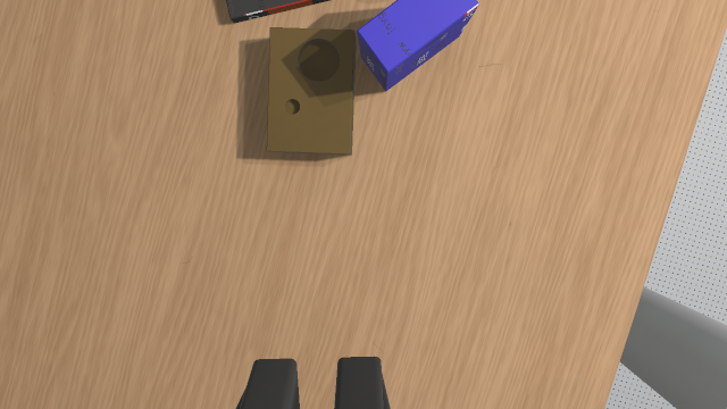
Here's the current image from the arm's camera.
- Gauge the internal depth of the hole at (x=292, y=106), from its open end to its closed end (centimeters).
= 0.6
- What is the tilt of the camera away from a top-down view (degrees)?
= 4
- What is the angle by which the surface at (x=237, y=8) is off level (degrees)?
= 0
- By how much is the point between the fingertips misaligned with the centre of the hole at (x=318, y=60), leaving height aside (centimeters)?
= 11.7
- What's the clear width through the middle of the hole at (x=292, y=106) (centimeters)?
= 1.1
